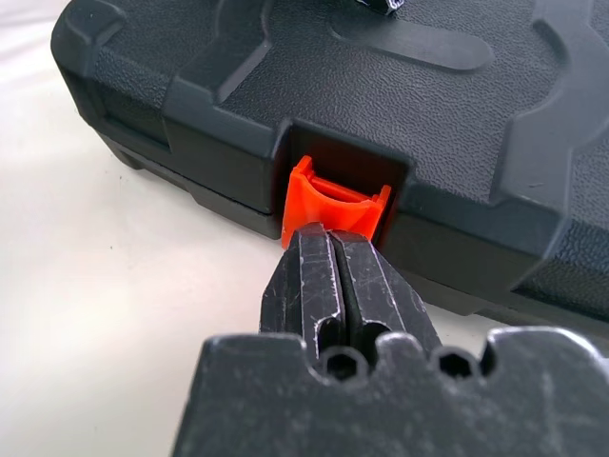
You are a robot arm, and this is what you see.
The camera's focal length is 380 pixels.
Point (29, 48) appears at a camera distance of 21.8 centimeters.
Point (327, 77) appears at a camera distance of 10.8 centimeters.
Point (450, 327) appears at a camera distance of 13.1 centimeters.
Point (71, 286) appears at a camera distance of 14.4 centimeters.
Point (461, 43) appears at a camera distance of 11.6 centimeters.
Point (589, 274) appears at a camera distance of 9.0 centimeters.
